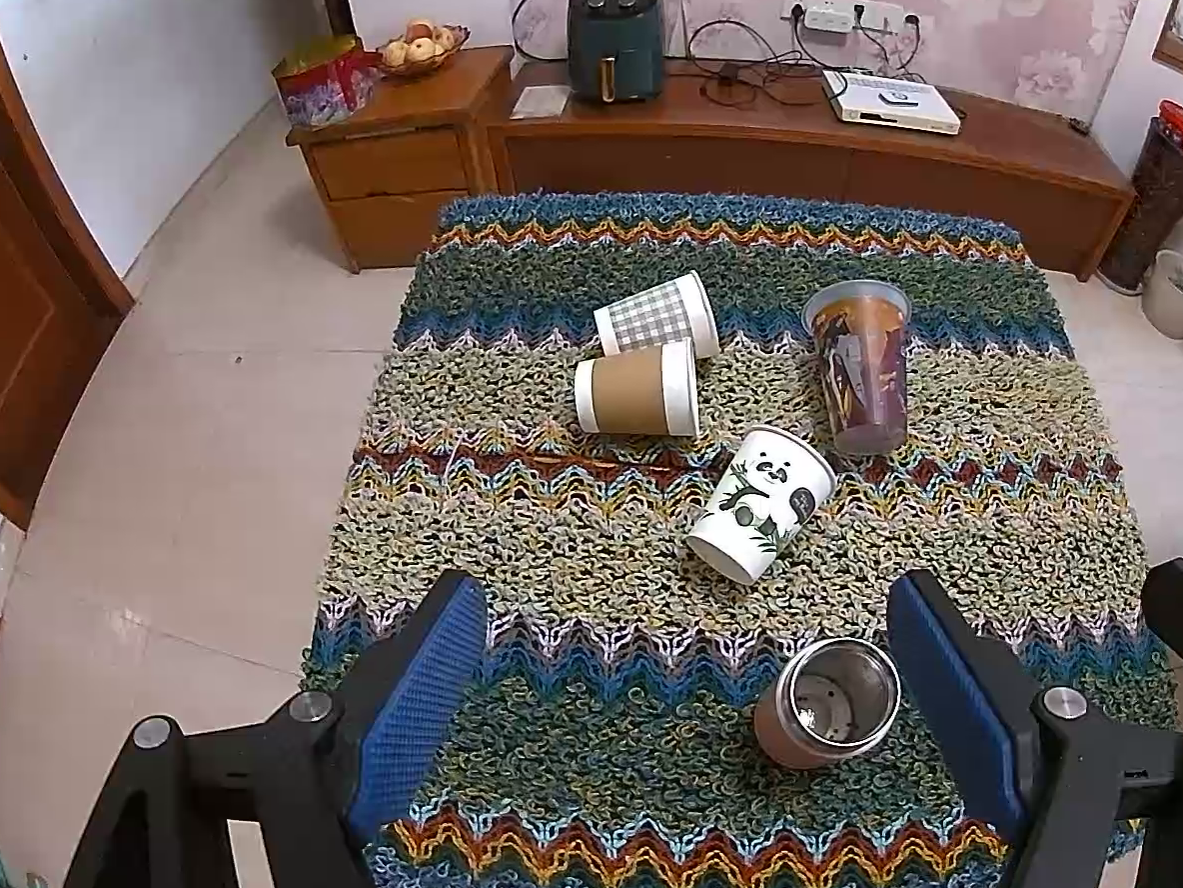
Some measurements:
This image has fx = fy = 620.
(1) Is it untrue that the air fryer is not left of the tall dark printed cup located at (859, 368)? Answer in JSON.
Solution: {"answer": "yes"}
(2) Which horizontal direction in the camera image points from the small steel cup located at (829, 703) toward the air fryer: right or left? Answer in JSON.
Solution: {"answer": "left"}
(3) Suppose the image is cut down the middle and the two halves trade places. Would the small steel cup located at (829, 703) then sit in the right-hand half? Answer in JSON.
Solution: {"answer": "no"}
